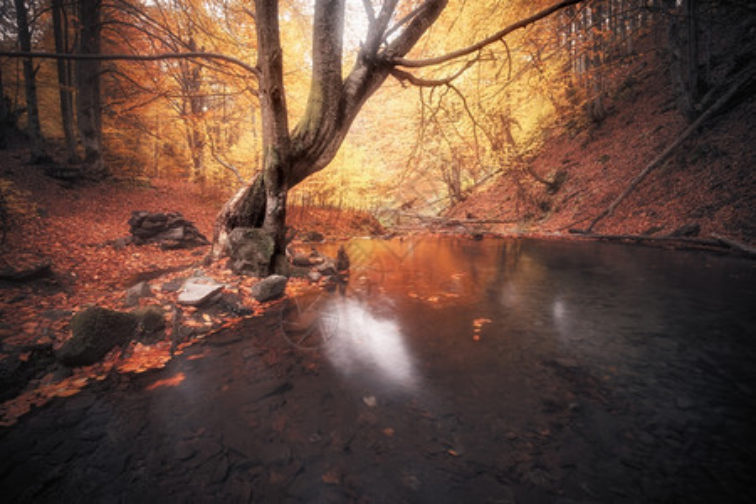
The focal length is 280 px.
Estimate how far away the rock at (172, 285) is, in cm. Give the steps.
Edges: (160, 289), (186, 278)
Real size: about 41.9 cm
Apparent size = sqrt((186 - 160)^2 + (289 - 278)^2) = 28 px
Depth = focal length * real size / apparent size = 280 * 41.9 / 28 = 419.0 cm
